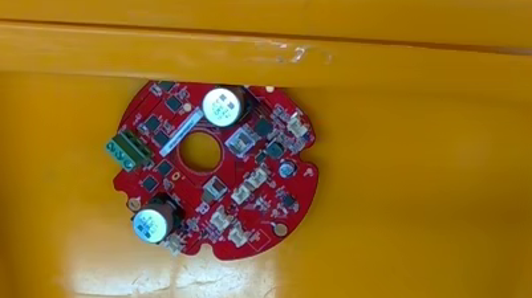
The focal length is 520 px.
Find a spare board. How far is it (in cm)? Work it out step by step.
Pixel: (212, 167)
Edges: (121, 166), (317, 176)
Apparent size = √((317 - 121)² + (176 - 166)²) = 196 px
True size ≈ 8.5 cm
Depth = focal length × true size / apparent size = 520 × 8.5 / 196 = 22.6 cm
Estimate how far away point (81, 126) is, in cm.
23.6
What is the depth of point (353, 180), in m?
0.24
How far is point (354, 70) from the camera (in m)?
0.16
